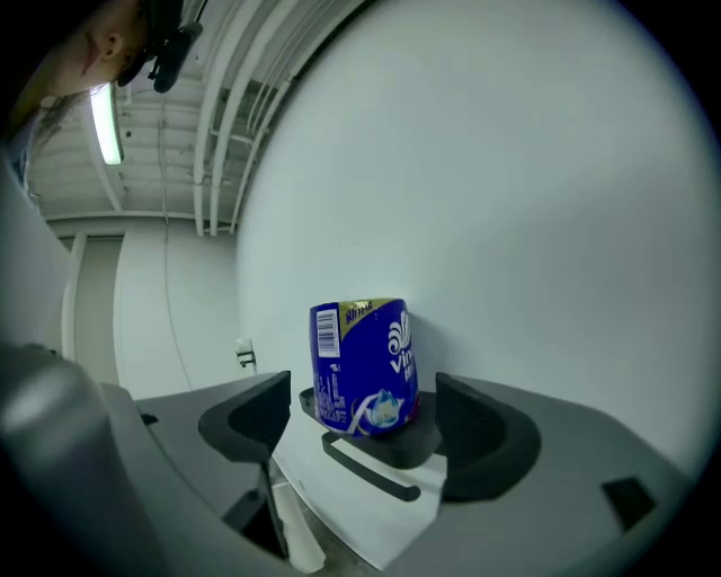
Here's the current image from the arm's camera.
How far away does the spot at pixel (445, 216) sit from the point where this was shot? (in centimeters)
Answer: 15.0 cm
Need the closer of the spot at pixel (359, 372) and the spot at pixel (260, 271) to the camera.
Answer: The spot at pixel (359, 372)
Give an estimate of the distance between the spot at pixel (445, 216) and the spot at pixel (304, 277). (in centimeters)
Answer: 30.7 cm
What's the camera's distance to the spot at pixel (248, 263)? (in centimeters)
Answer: 98.4 cm
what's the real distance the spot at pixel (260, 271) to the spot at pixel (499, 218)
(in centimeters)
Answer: 83.0 cm
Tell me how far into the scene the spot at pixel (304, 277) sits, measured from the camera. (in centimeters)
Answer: 37.0 cm
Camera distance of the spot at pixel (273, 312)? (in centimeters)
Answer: 56.3 cm
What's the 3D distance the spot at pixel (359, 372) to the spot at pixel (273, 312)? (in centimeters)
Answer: 54.8 cm
